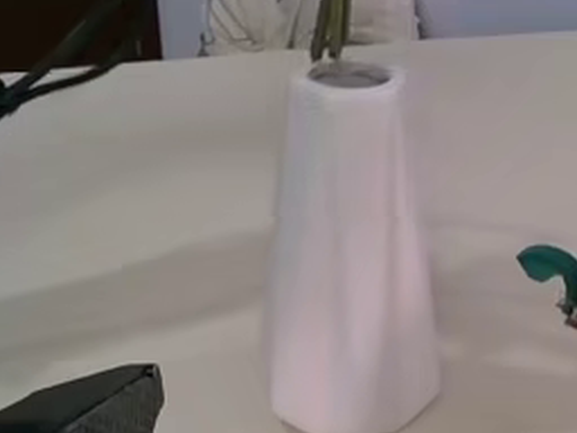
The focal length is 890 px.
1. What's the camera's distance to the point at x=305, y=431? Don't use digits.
thirty-seven centimetres
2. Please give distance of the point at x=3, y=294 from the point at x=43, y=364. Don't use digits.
seven centimetres
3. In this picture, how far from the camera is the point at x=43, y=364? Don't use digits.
forty-two centimetres
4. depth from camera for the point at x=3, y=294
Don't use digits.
forty-seven centimetres
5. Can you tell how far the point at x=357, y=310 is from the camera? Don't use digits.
thirty-four centimetres
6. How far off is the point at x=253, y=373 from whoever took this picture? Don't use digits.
forty-one centimetres
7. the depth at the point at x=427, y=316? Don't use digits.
thirty-six centimetres
